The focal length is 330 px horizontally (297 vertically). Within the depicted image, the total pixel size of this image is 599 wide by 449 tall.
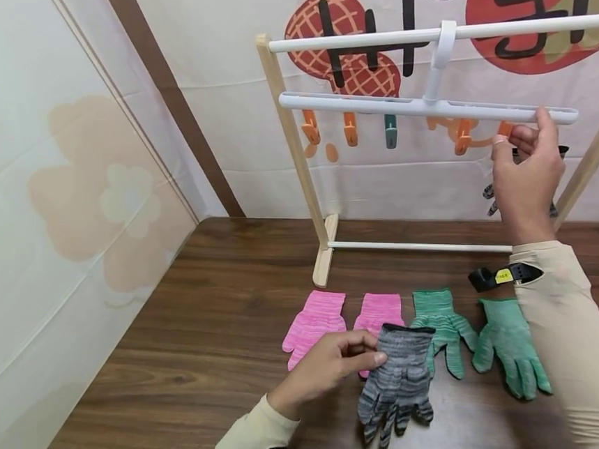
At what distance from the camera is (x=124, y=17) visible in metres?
0.565

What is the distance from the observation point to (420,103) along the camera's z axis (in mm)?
404

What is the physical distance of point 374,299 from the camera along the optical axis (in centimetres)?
60.2

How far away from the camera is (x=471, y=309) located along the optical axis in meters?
0.551

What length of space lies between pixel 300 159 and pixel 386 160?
0.216 meters

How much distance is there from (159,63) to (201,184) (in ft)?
0.989

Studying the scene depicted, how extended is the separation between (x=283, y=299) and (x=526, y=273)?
43.4 centimetres

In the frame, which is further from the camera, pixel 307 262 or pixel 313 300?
pixel 307 262

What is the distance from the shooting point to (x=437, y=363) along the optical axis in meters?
0.495

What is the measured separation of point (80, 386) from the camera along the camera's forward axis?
1.971ft

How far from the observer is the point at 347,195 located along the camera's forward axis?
29.29 inches

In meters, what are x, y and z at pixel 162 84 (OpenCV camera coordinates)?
(-0.238, -0.274, 0.637)

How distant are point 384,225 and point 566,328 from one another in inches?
18.31

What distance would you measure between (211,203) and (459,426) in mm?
722

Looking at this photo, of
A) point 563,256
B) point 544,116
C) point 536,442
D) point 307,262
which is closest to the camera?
point 563,256

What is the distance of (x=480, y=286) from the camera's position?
370mm

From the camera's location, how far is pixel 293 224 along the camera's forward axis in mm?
832

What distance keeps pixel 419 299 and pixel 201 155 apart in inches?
21.58

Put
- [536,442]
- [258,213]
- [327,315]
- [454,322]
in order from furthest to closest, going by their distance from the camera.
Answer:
1. [258,213]
2. [327,315]
3. [454,322]
4. [536,442]

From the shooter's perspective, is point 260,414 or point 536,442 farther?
point 536,442

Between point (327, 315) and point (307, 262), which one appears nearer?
point (327, 315)

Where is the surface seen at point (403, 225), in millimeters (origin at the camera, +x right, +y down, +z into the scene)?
(234, 3, 730)

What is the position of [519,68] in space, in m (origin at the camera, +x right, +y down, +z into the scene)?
(0.340, -0.269, 0.485)
